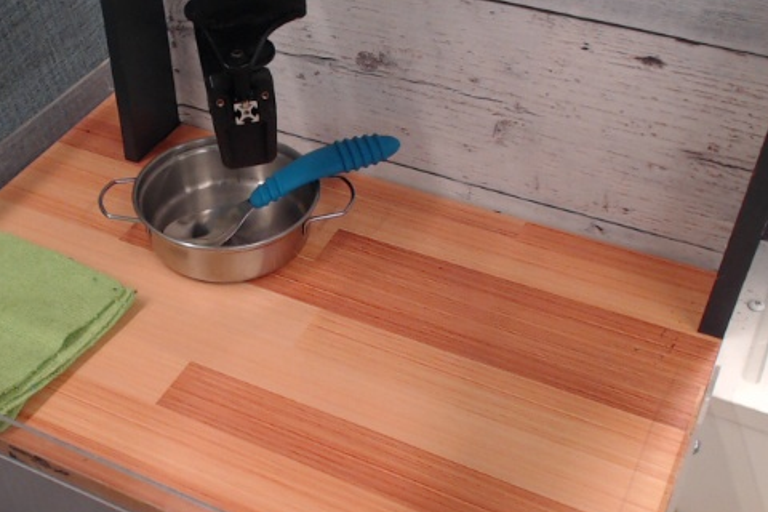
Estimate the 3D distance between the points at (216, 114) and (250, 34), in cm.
3.7
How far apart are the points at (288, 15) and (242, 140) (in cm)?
5.9
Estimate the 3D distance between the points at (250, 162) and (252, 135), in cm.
1.4
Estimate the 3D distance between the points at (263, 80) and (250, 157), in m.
0.04
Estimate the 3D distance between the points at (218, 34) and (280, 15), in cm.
3.0
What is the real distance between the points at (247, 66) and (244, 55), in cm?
1.6
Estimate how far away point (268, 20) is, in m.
0.43
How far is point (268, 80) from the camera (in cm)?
42.0
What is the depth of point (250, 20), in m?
0.43
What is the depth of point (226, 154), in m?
0.45
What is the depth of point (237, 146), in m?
0.45
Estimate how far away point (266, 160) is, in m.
0.46
